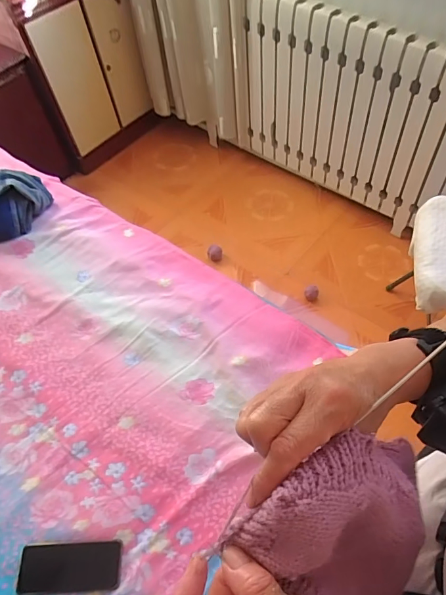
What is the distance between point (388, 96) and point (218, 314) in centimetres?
103.8

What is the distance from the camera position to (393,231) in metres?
1.69

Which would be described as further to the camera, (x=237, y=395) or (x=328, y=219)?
(x=328, y=219)

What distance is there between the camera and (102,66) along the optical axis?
219.4cm

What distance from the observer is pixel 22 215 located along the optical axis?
118.4 cm

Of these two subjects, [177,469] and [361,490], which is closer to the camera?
[361,490]

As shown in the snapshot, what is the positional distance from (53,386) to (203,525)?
1.423ft

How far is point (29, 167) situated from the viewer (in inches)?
56.07

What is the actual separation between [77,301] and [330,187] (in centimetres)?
128.2

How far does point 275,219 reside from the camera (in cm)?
183.1

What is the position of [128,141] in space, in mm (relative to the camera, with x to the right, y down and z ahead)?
(-451, -749, 2342)

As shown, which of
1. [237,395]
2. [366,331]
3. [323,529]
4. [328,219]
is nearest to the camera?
[323,529]

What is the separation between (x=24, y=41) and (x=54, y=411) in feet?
5.92

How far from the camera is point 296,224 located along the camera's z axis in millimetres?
1819

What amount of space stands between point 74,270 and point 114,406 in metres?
0.41

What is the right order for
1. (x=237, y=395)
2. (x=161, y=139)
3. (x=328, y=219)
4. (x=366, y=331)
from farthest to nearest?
1. (x=161, y=139)
2. (x=328, y=219)
3. (x=366, y=331)
4. (x=237, y=395)

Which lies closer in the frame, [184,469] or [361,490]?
[361,490]

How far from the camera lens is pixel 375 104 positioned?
1.47 metres

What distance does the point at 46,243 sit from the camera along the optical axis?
1157mm

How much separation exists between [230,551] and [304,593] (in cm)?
5.3

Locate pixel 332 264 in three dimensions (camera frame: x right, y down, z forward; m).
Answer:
(0.470, -0.109, 1.671)

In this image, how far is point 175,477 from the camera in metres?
0.72

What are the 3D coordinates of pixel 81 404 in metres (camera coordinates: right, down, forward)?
(-0.281, 0.235, 0.838)
